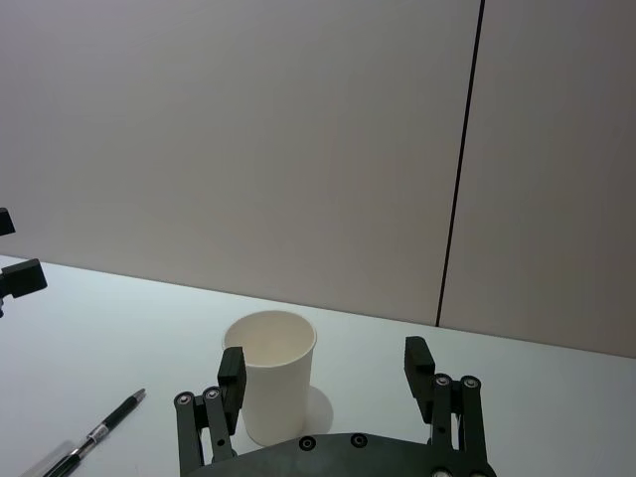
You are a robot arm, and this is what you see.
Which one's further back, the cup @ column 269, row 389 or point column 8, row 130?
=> Between the cup @ column 269, row 389 and point column 8, row 130, the more distant from the lens is point column 8, row 130.
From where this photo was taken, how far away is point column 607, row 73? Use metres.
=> Point column 607, row 73 has a depth from the camera of 0.45 metres.
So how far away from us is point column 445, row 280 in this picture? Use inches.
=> The range from the camera to point column 445, row 280 is 23 inches.
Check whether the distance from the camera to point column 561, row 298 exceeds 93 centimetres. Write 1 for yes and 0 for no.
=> 0
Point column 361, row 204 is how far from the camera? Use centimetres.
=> Point column 361, row 204 is at a depth of 58 centimetres.
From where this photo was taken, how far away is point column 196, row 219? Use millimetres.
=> In camera coordinates, point column 196, row 219 has a depth of 652 millimetres.
